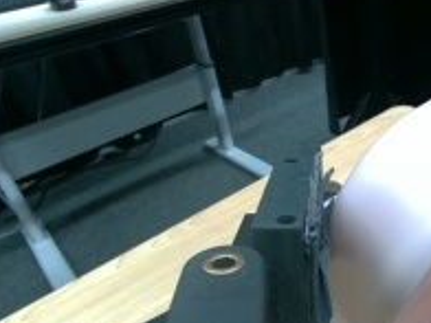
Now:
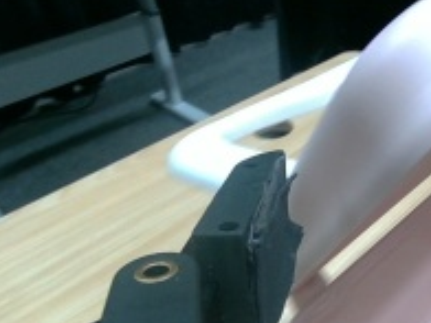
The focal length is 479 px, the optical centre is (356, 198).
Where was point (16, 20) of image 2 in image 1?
[85, 77]
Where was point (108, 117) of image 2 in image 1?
[165, 163]
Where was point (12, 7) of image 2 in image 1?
[81, 65]
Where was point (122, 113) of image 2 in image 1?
[177, 159]
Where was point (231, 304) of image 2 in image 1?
on the gripper
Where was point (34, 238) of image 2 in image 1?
[90, 310]
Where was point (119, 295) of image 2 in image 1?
on the gripper
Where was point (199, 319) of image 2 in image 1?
on the gripper
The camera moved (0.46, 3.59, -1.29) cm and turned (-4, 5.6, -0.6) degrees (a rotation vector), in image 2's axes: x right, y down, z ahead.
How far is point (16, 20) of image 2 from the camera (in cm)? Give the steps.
In image 1: (85, 77)
Lens distortion: small
Without the rotation = (85, 77) rotated by (4, -5.6, 0.6) degrees = (14, 28)
Disparity in y = 28 - 20 = 8 px, too small to triangulate
Estimated depth ~ 169.6 cm
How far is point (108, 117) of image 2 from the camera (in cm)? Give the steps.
In image 1: (165, 163)
Lens distortion: small
Without the rotation = (165, 163) rotated by (4, -5.6, 0.6) degrees = (107, 124)
Disparity in y = 124 - 117 = 7 px, too small to triangulate
Estimated depth ~ 187.8 cm
